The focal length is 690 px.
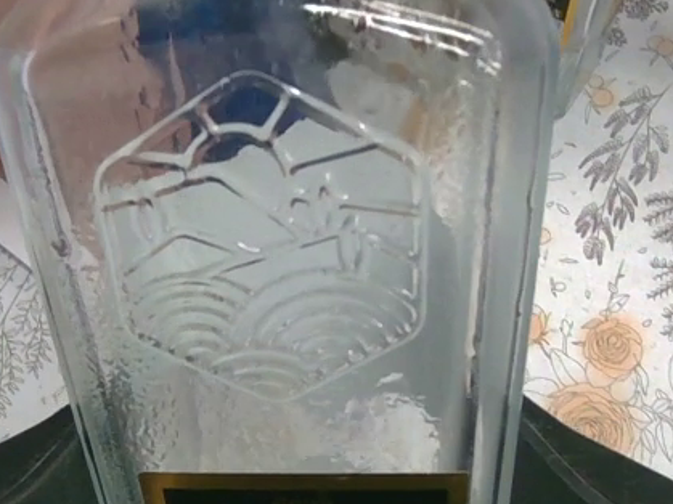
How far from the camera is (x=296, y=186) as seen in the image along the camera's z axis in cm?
7.3

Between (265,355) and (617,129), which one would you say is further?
(617,129)

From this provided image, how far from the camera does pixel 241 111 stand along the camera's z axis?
7.0 cm

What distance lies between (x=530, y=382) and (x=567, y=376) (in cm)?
1.7

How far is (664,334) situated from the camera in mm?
326

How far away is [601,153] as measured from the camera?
14.50 inches

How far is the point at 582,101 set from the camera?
0.382 meters

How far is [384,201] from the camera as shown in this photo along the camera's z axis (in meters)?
0.074

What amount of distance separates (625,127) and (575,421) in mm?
161

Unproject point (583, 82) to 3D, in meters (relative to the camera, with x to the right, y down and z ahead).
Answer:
(0.131, -0.089, 0.374)

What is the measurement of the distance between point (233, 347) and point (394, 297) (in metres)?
0.019

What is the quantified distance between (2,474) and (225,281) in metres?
0.052

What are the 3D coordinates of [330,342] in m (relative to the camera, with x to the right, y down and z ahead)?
(-0.001, 0.011, 0.079)

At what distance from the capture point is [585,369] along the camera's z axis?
32.3 centimetres

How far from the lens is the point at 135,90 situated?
0.071 meters

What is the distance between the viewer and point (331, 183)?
0.239 ft

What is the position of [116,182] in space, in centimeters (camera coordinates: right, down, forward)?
(-2.3, -0.7, 7.3)
